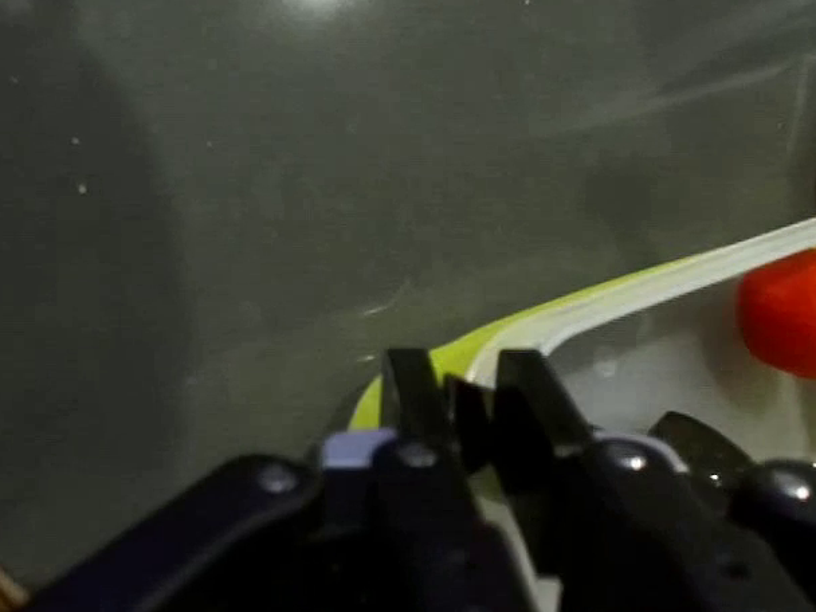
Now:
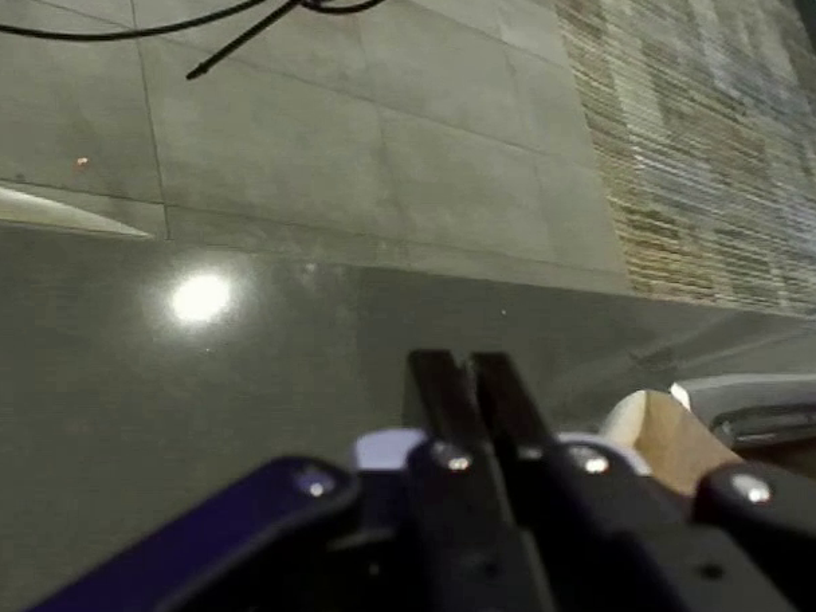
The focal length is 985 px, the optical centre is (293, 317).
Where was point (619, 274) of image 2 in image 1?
out of view
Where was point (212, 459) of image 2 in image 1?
[538, 109]
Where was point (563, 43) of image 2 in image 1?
out of view
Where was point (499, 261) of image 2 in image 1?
out of view
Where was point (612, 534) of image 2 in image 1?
on the gripper
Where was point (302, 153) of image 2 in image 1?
out of view
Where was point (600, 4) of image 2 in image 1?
out of view
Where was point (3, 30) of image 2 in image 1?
out of view
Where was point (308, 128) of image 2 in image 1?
out of view
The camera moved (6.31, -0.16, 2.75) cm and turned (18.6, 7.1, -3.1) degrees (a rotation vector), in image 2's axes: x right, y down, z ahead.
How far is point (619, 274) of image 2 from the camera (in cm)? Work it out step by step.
Same point in image 1: out of view, so can't triangulate
Depth: about 258.7 cm
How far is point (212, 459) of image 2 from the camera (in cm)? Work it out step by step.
Same point in image 1: (538, 109)
Lens distortion: small
With the camera's turn undone = (538, 109) rotated by (-18.6, -7.1, 3.1) degrees = (410, 443)
Disparity in x = 410 - 212 = 198 px
Pixels from centre = 410 - 293 = 117 px
Depth = (focal length * move right - pixels from centre * move ahead) / disparity = (985 * 6.31 - 117 * 2.75) / 198 = (6215.35 - 321.75) / 198 = 5893.6 / 198 = 29.8 cm
